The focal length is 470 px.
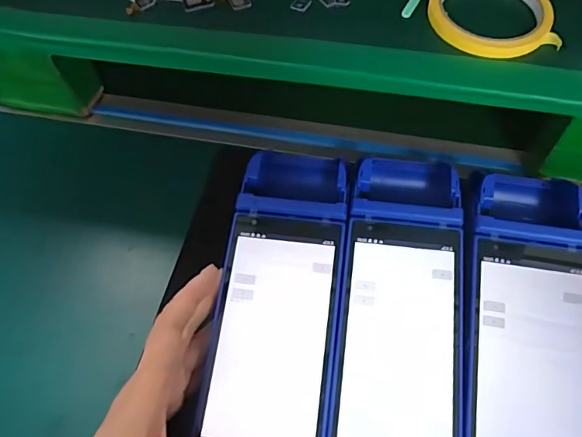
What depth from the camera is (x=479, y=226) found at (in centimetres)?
31.4

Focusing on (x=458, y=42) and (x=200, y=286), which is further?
(x=458, y=42)

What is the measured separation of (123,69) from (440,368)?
38.2 cm

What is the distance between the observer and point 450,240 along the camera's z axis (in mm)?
317

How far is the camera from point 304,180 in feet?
1.208

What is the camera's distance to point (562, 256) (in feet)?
0.992

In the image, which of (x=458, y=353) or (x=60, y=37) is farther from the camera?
(x=60, y=37)

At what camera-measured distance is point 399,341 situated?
313mm

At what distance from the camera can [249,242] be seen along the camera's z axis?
331 mm

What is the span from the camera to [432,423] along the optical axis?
29.6cm

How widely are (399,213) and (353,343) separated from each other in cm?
9.4

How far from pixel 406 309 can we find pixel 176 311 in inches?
5.96

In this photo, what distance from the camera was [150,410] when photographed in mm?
261

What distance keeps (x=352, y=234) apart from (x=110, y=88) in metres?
0.291

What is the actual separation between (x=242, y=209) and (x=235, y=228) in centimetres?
1.4

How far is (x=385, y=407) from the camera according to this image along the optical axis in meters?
0.299

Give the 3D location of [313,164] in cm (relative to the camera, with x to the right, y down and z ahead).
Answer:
(2.0, -4.5, 38.1)

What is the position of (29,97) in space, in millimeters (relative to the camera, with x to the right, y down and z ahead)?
(-229, -108, 423)

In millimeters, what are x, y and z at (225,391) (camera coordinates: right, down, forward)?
(-39, 107, 307)

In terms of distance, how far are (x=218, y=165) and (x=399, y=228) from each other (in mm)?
167
